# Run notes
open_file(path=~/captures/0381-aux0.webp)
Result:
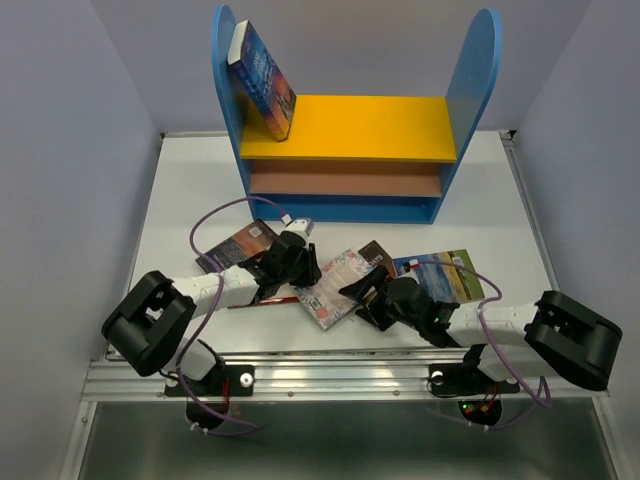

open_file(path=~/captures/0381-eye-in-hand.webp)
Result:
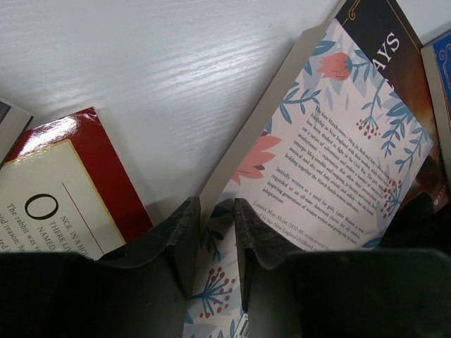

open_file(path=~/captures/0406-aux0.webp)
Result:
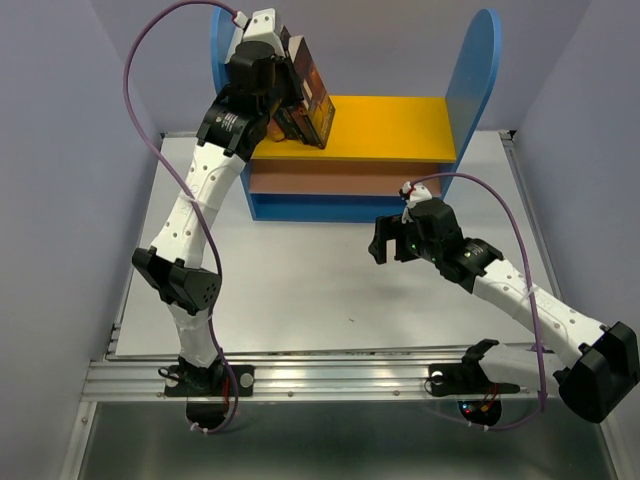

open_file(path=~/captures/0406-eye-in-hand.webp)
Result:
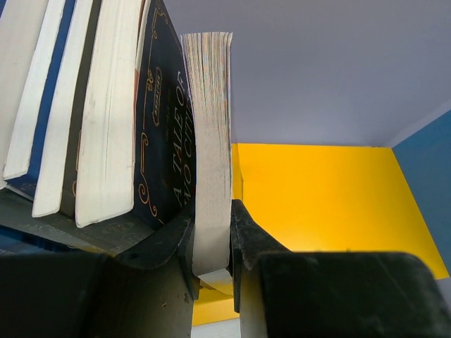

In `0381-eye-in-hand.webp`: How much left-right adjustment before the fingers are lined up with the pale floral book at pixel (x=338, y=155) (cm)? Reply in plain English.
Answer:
7.3 centimeters right.
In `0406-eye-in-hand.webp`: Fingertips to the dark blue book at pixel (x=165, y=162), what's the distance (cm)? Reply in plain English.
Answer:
Looks like 3.6 centimeters.
